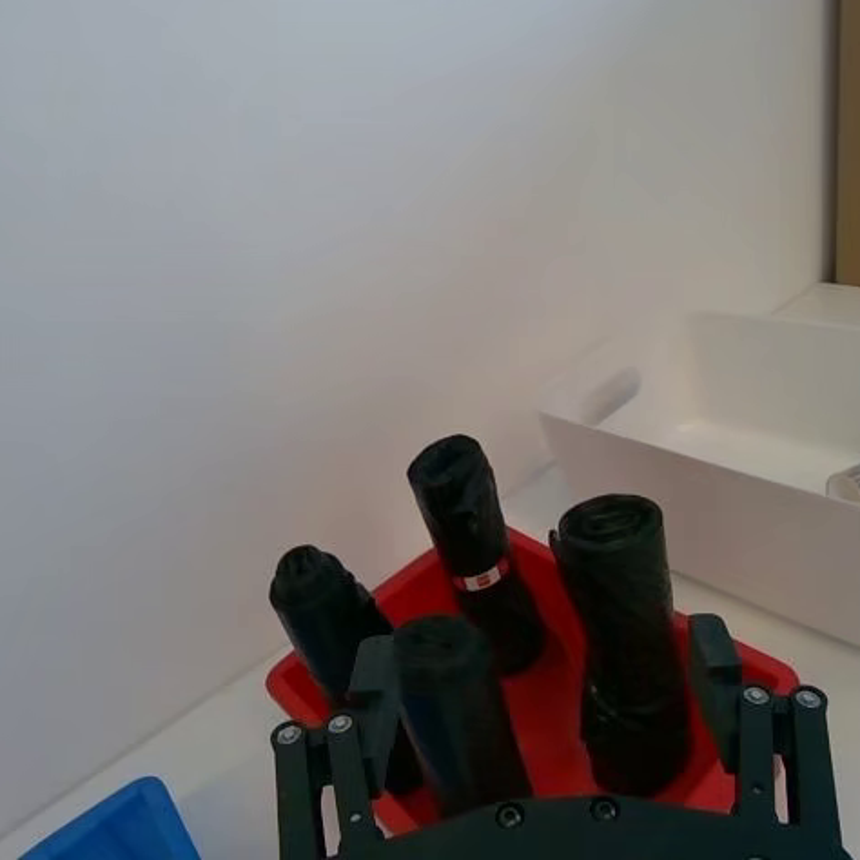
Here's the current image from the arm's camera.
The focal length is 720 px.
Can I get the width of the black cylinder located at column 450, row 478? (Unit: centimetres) For the black cylinder located at column 450, row 478, the width is 3.7 centimetres.
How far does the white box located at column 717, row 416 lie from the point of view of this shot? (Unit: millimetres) The range from the camera to the white box located at column 717, row 416 is 639 millimetres.
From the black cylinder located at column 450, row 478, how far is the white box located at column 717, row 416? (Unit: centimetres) The straight-line distance between the black cylinder located at column 450, row 478 and the white box located at column 717, row 416 is 33.8 centimetres.
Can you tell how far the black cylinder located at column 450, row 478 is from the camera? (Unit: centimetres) The distance from the camera to the black cylinder located at column 450, row 478 is 38.1 centimetres.
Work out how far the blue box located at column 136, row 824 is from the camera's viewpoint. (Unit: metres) From the lens, the blue box located at column 136, row 824 is about 0.359 metres away.
